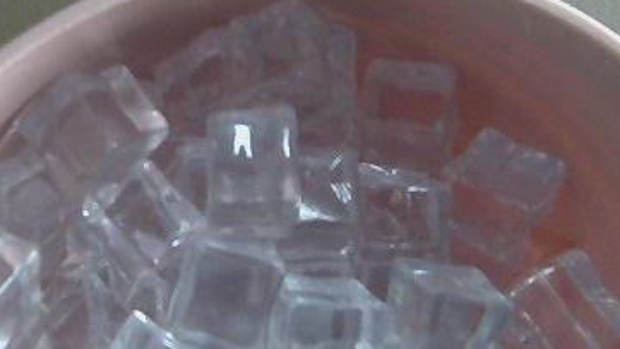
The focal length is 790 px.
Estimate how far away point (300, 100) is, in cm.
18.9
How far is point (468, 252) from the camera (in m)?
0.198
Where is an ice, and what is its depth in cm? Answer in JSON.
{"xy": [408, 96], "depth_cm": 19.8}
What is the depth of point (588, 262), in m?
0.205
